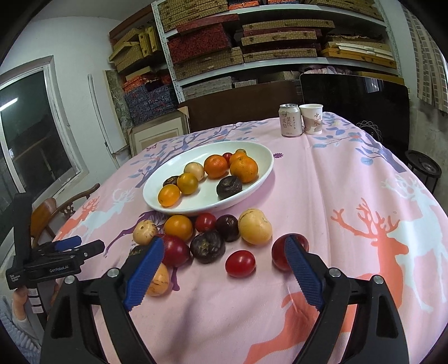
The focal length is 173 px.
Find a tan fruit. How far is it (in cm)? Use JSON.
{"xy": [254, 226], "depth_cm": 18.0}
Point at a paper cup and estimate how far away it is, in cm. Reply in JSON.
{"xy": [311, 119], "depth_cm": 40.9}
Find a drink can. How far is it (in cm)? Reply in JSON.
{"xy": [290, 120], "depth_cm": 42.3}
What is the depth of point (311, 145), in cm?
37.5
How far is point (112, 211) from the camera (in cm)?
34.2
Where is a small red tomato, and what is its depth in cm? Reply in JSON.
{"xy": [240, 263], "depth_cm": 15.7}
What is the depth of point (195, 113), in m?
1.216
